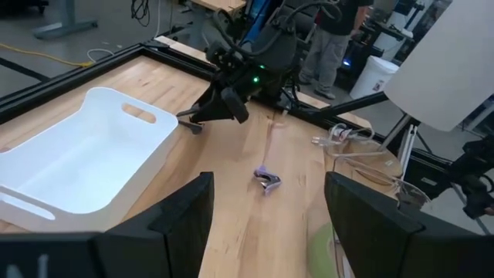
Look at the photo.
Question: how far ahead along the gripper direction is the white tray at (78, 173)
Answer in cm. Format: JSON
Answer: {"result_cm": 20.6}

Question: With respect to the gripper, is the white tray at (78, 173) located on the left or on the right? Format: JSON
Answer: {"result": "left"}

